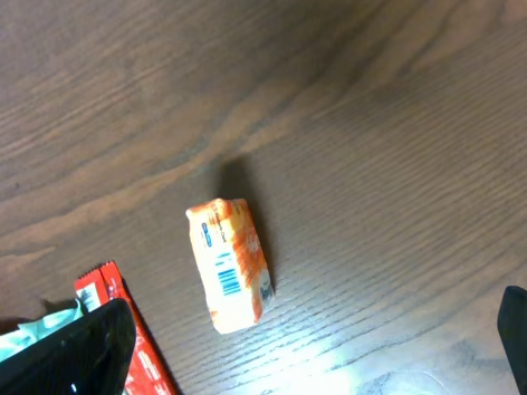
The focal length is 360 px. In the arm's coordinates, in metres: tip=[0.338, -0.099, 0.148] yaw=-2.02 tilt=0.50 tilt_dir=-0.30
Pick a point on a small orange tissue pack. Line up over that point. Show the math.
Small orange tissue pack: pixel (230, 261)
Going straight down, the gripper lands at: (327, 257)
Offset right in the image ≈ -0.053 m
Offset up in the image ≈ 0.002 m
Image right, in the arm's axes = (cos(yaw), sin(yaw)) = (cos(-2.02), sin(-2.02)) = (-0.434, -0.901)
Image up, in the arm's axes = (-sin(yaw), cos(yaw)) = (0.901, -0.434)
Move = offset right · image right + offset up · image up = -0.053 · (-0.434, -0.901) + 0.002 · (0.901, -0.434) = (0.025, 0.047) m
Target = tip + move = (0.338, -0.099) + (0.025, 0.047) = (0.363, -0.052) m
Distance to move = √(0.025² + 0.047²) = 0.053 m
Lined up already (within 0.02 m)? 0.053 ≥ 0.02, so no
